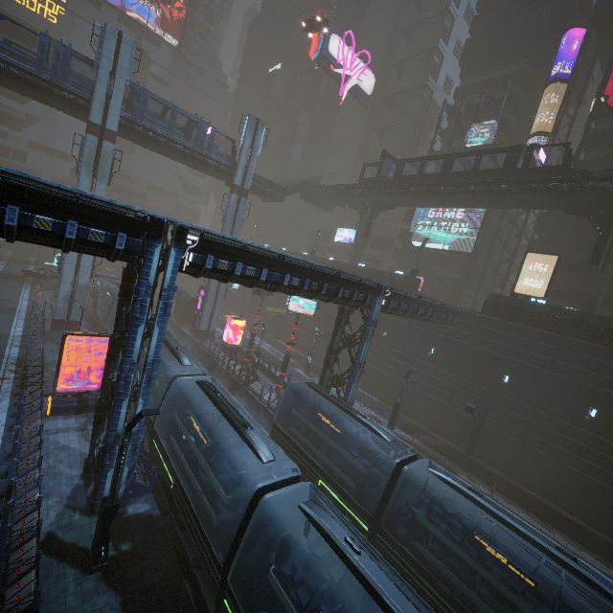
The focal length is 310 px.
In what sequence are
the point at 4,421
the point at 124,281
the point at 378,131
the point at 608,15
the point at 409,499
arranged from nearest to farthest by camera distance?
the point at 124,281 < the point at 409,499 < the point at 4,421 < the point at 608,15 < the point at 378,131

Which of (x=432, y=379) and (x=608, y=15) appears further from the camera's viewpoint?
(x=608, y=15)

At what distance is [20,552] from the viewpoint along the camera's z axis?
9844 mm

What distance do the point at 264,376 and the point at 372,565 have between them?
25033mm

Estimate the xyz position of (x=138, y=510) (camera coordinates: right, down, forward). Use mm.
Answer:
(-7130, 8633, 13000)

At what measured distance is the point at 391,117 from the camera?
5747 centimetres

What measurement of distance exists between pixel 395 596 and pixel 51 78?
127 feet

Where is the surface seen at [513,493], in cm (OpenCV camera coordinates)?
(1506, 1360, 2227)

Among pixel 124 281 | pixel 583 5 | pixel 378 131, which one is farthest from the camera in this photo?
pixel 378 131

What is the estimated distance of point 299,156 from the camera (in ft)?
244

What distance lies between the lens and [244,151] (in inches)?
1409

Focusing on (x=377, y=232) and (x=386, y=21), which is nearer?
(x=377, y=232)

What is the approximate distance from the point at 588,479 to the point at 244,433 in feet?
81.5

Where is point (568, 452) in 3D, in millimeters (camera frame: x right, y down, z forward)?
(18830, 10499, 22031)

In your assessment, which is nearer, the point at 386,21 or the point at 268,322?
the point at 268,322

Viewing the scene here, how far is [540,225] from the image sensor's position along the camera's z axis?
33.9 m

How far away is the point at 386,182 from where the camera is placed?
3772cm

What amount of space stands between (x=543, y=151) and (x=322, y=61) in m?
41.7

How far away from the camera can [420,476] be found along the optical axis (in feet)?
46.3

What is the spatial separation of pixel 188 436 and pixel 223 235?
334 inches

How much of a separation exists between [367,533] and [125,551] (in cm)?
956

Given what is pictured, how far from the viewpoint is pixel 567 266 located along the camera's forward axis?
108ft

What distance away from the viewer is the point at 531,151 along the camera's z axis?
87.2ft
